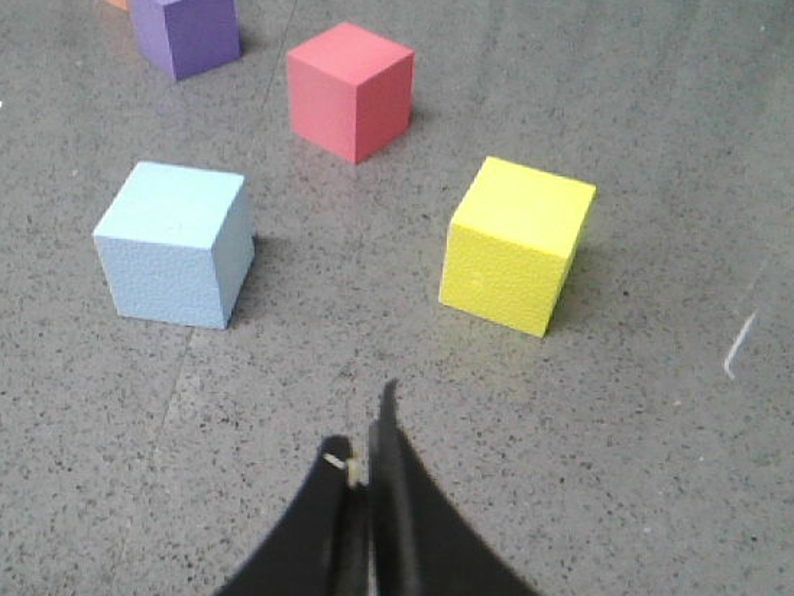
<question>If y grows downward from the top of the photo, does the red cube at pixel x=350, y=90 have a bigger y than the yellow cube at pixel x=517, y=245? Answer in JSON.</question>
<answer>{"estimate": "no"}</answer>
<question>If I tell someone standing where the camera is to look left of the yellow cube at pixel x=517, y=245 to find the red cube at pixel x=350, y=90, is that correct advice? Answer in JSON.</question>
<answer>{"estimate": "yes"}</answer>
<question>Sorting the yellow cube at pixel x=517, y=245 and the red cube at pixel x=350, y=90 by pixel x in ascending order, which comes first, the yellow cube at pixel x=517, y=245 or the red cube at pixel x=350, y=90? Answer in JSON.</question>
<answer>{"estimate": "the red cube"}</answer>
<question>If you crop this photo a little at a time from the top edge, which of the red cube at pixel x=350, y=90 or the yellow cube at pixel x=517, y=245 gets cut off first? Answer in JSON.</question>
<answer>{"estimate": "the red cube"}</answer>
